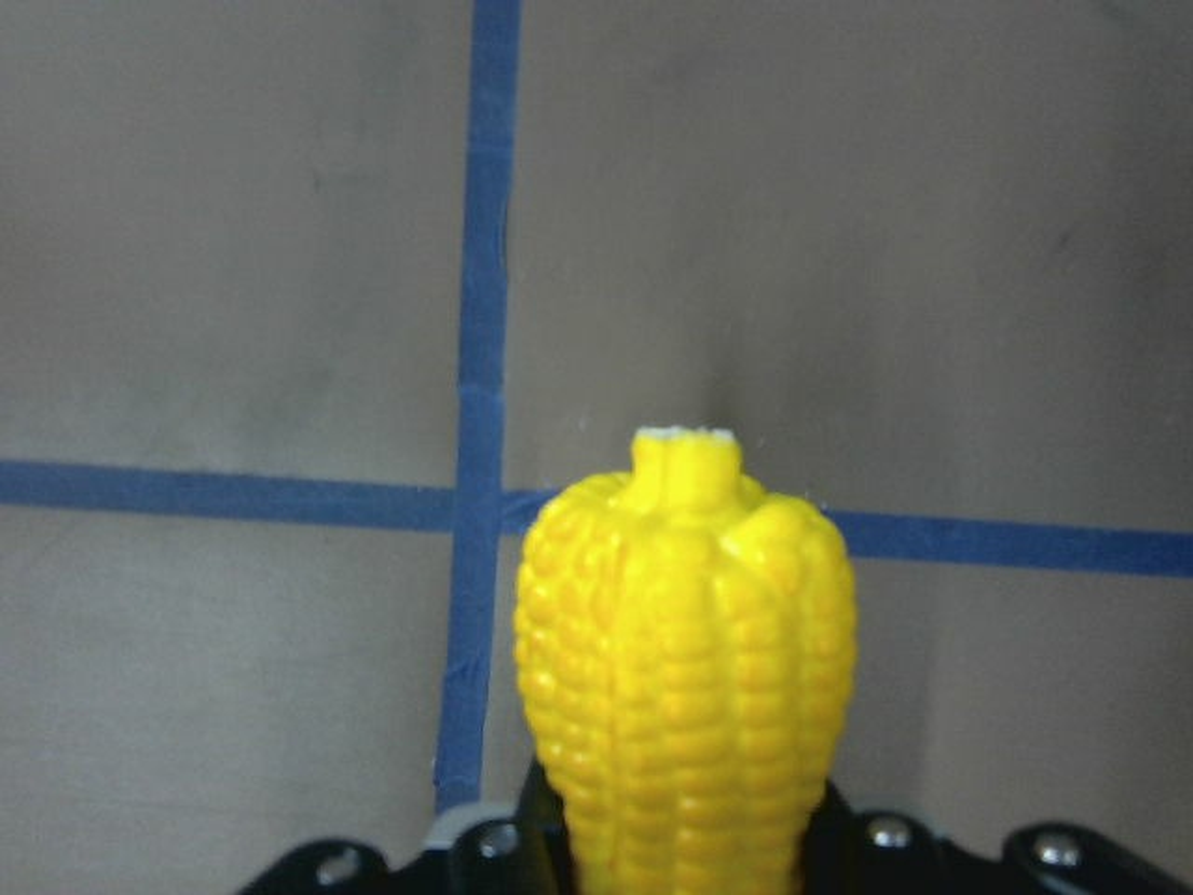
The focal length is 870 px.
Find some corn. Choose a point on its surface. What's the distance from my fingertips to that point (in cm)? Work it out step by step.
Where the fingertips would meet: at (664, 762), depth ≈ 16.0 cm
Corn: at (685, 610), depth ≈ 11.4 cm
Ahead = object depth - fingertip depth = 11.4 - 16.0 = -4.6 cm
Right of the fingertips ≈ -0.1 cm
Down from the fingertips ≈ -3.7 cm
Distance = √(ahead² + right² + down²) = √((-4.6)² + (-0.1)² + (-3.7)²) = 5.9 cm
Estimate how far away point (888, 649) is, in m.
0.192
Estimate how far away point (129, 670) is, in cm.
19.1
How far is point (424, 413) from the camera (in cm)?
18.7
